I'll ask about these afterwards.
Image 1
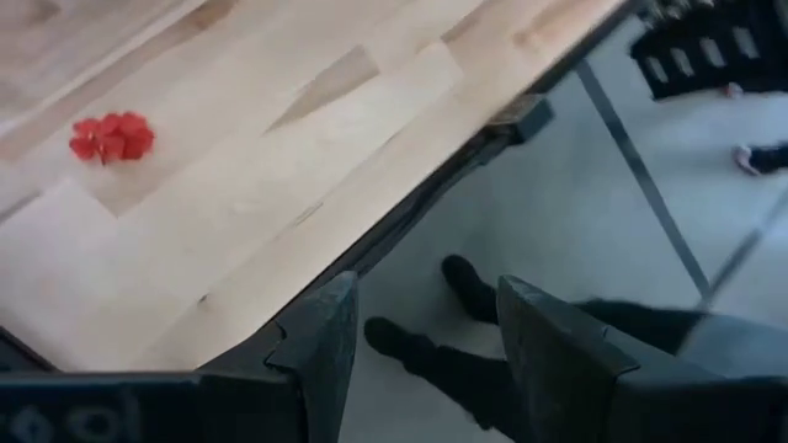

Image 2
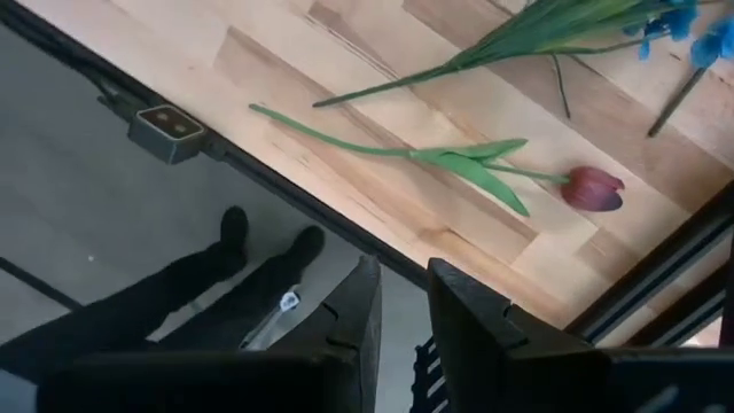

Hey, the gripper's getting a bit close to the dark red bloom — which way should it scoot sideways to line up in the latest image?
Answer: right
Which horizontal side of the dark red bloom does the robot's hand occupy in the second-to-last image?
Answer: right
